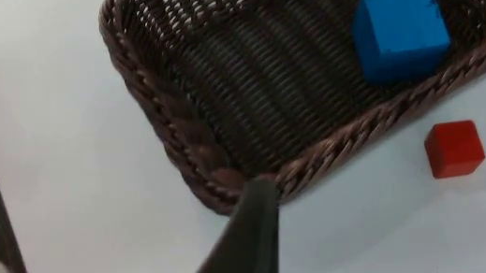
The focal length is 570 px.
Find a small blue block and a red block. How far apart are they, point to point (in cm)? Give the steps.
Small blue block: at (402, 38), depth ≈ 38.7 cm
Red block: at (453, 146), depth ≈ 38.4 cm
Offset in the image plane ≈ 8.0 cm
Depth offset = 38.7 - 38.4 = 0.3 cm
Total distance = √(offset in the image plane² + depth offset²) = √(8.0² + 0.3²) = 8.0 cm
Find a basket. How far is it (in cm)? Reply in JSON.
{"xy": [228, 39], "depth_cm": 45.0}
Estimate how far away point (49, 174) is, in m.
0.401
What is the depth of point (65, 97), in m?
0.432
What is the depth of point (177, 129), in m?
0.348
